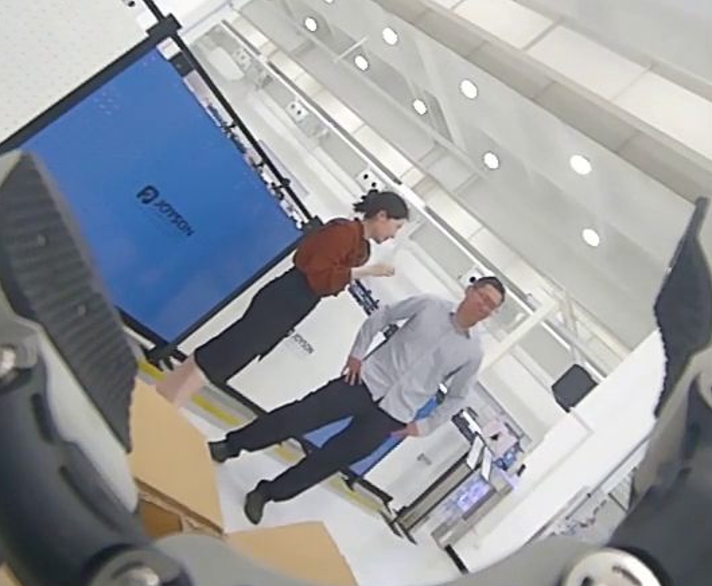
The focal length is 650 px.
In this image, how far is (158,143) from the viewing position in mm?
2775

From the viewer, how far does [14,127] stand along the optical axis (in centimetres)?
238.8

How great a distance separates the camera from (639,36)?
25.830ft

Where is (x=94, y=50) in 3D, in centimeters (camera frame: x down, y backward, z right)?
(-92.1, -234.9, -100.4)

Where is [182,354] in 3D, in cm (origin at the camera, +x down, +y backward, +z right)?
(33.0, -369.6, -95.5)

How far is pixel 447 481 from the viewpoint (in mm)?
7256

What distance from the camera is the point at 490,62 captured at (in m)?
8.732

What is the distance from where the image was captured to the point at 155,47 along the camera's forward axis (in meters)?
2.471

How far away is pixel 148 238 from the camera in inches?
121.63

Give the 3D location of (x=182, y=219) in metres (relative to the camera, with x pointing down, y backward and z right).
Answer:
(-0.355, -3.126, -0.837)

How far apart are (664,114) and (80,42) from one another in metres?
7.265

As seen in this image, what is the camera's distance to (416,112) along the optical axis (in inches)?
381.58

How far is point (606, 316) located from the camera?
8.724 meters
